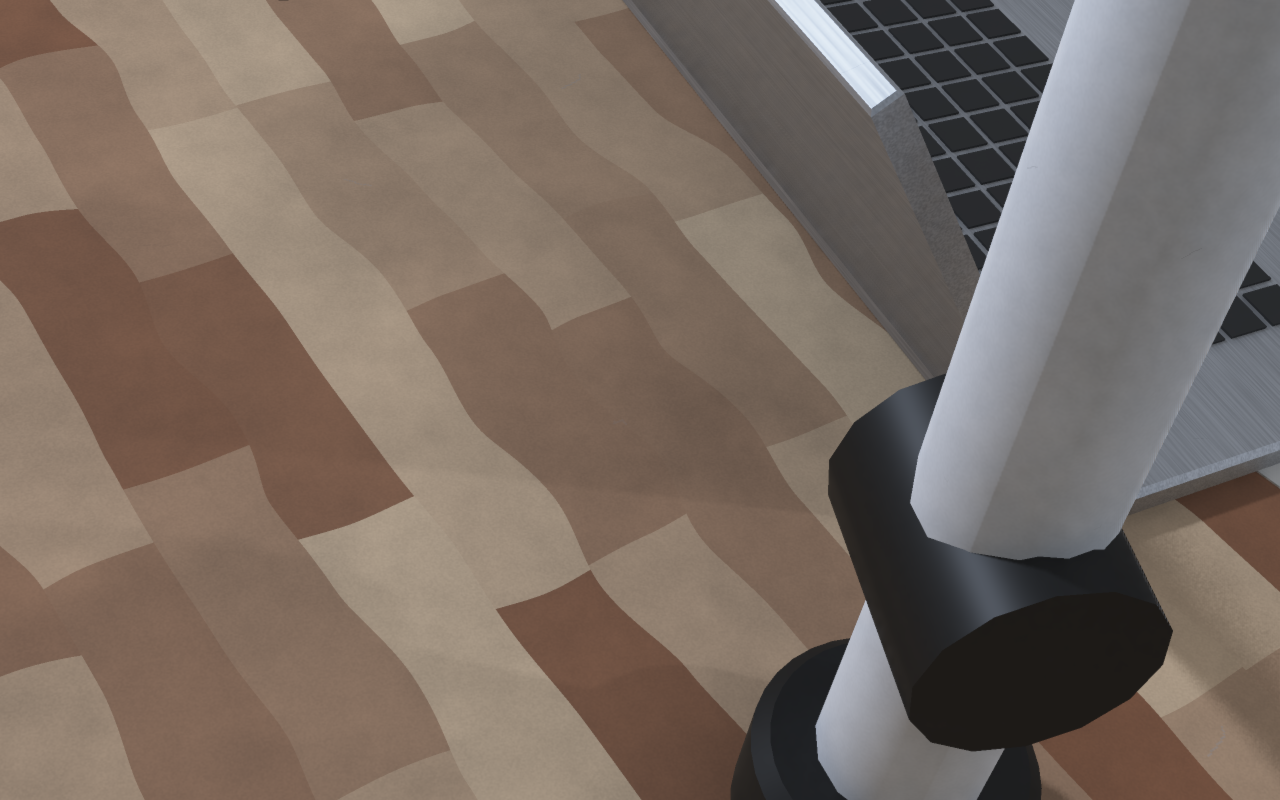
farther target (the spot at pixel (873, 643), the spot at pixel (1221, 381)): the spot at pixel (1221, 381)
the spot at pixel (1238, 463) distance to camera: 54.9 cm
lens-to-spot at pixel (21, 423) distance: 50.0 cm
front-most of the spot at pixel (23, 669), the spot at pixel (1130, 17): the spot at pixel (1130, 17)
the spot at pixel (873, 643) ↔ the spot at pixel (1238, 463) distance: 21.7 cm
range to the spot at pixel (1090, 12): 26.9 cm
